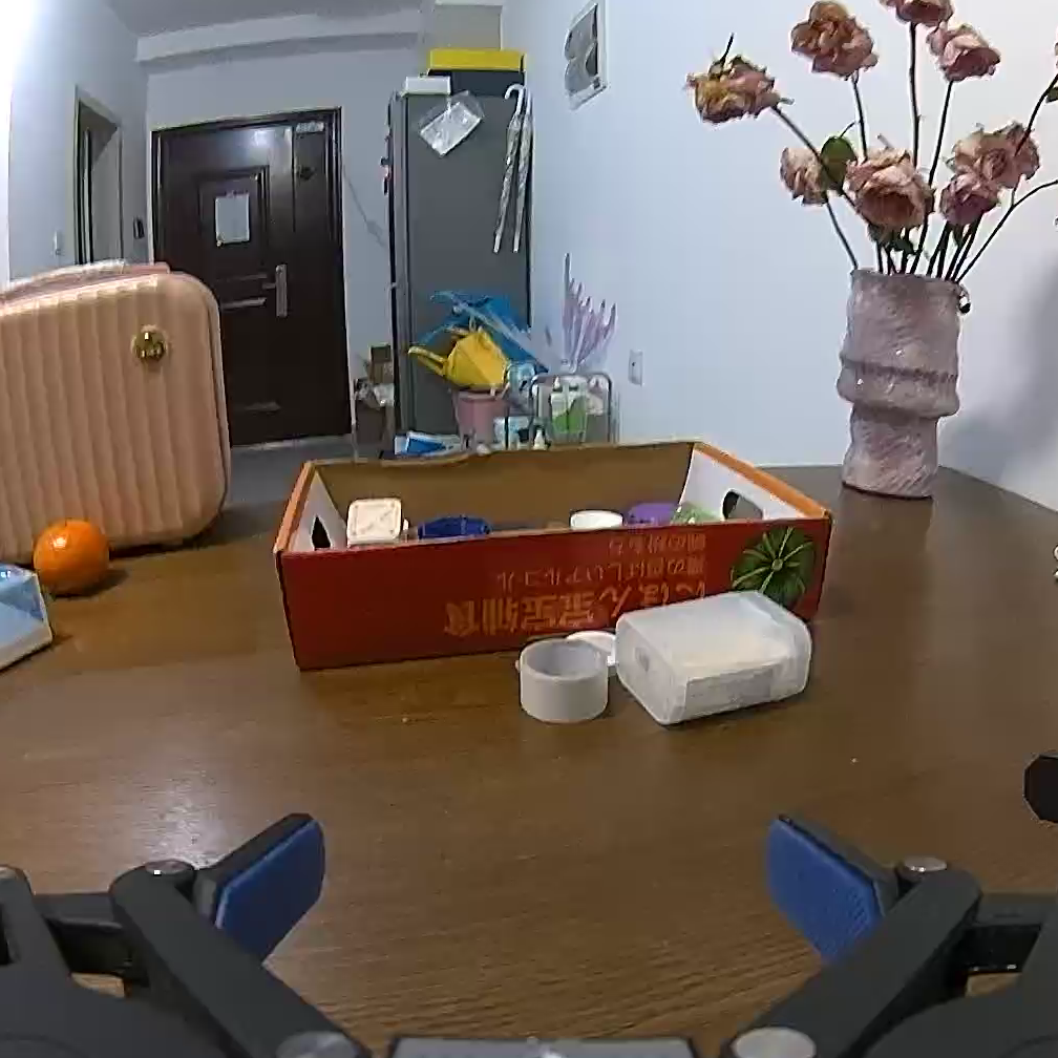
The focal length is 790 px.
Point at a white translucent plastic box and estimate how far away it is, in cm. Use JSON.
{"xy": [723, 652], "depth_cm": 37.6}
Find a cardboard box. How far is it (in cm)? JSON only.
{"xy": [415, 599], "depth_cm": 42.5}
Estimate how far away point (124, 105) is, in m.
3.146
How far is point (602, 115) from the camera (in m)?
2.009
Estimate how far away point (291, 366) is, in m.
4.534
